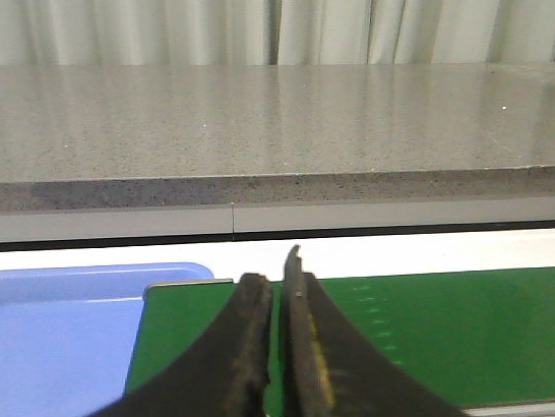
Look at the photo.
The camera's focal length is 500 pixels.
(1) Which one is closer up, the blue tray located at (36, 345) or the spot at (296, 311)?
Solution: The spot at (296, 311)
(2) Find the distance between the spot at (99, 335) and the camera.
Solution: Around 49.3 centimetres
(3) Depth reading at the spot at (159, 165)?
Solution: Around 62.8 centimetres
(4) From where this photo was taken, how far away is the spot at (0, 317)?
Solution: Around 51.6 centimetres
